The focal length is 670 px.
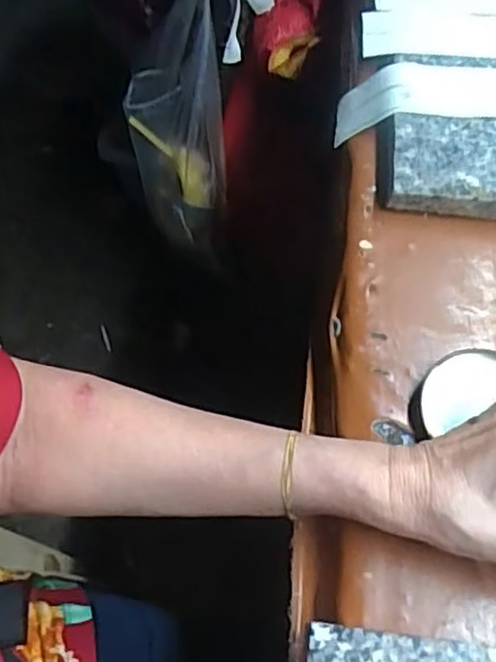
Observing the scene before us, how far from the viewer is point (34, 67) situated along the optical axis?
123.0 cm

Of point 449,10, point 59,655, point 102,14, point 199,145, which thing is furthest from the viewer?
point 102,14

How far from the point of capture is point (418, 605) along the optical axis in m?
0.344

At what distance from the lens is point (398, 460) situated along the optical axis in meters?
0.341

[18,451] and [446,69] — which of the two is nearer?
[18,451]

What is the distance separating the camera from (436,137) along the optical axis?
460 mm

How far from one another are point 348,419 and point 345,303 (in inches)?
2.95

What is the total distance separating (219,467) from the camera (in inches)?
13.43

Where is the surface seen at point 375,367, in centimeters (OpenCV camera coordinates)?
(7.6, 2.2, 40.4)

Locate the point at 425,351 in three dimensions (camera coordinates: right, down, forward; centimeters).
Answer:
(10.7, 1.2, 40.9)

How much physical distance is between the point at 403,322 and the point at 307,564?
0.508 ft

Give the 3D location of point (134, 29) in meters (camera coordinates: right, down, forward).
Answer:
(-0.144, -0.382, 0.839)

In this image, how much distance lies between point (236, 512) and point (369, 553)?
7.2 cm

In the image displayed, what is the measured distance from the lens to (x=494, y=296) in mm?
427

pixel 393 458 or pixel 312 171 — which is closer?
pixel 393 458

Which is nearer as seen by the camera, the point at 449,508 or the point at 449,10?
the point at 449,508

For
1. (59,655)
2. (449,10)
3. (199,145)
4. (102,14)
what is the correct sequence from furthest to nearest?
1. (102,14)
2. (199,145)
3. (449,10)
4. (59,655)

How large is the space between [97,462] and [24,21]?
1282 mm

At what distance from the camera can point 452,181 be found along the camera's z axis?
0.442 meters

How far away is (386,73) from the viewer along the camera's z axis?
19.39 inches

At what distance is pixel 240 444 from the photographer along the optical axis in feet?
1.134

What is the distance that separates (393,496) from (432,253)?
7.20 inches

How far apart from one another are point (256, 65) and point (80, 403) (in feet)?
1.532
